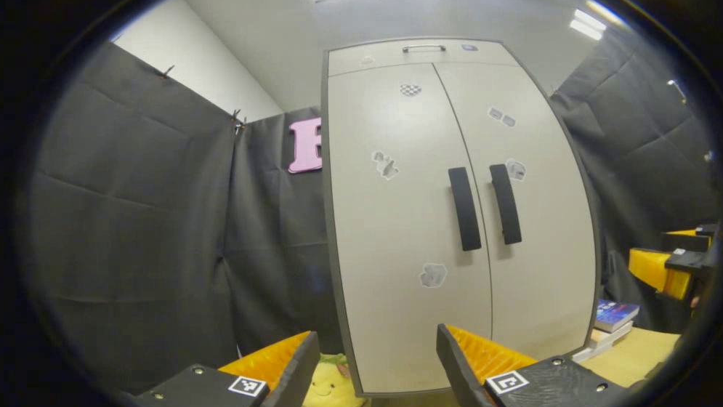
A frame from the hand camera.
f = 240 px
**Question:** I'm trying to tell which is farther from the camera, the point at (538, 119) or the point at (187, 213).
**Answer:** The point at (187, 213).

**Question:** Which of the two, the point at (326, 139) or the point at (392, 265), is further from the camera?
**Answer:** The point at (326, 139).

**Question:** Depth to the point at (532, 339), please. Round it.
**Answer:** 10 inches.

